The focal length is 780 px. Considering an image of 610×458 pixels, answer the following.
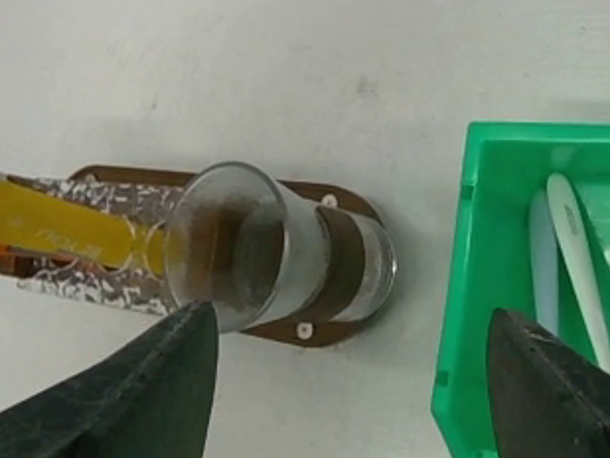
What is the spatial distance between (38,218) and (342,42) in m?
0.225

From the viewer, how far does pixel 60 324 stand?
64.9 cm

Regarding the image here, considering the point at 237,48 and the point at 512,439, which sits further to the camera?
the point at 237,48

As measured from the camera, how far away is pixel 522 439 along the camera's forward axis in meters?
0.114

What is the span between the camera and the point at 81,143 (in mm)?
662

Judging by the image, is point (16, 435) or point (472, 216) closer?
point (16, 435)

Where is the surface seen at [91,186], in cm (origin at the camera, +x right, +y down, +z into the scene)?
(-13.4, -2.7, 50.4)

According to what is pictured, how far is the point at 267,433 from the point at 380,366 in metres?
0.096

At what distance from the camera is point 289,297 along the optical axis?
0.371 metres

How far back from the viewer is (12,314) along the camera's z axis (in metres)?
0.687

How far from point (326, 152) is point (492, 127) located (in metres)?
0.169

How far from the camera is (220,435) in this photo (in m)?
0.536

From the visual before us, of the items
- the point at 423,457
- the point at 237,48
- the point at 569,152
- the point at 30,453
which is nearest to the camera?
the point at 30,453

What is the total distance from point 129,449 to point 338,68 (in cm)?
44.7

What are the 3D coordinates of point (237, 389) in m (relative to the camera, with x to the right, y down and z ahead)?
(-0.045, 0.109, 0.534)

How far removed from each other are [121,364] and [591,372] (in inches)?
2.57

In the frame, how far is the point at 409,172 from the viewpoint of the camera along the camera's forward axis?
478 millimetres

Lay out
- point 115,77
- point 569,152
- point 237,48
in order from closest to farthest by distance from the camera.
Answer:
1. point 569,152
2. point 237,48
3. point 115,77

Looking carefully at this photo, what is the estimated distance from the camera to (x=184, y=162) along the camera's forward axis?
1.937 ft

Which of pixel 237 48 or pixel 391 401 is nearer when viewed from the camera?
pixel 391 401

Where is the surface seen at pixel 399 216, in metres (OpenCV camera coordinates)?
(0.059, -0.008, 0.479)

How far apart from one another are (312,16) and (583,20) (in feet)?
0.624

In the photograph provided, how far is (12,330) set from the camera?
0.684 m
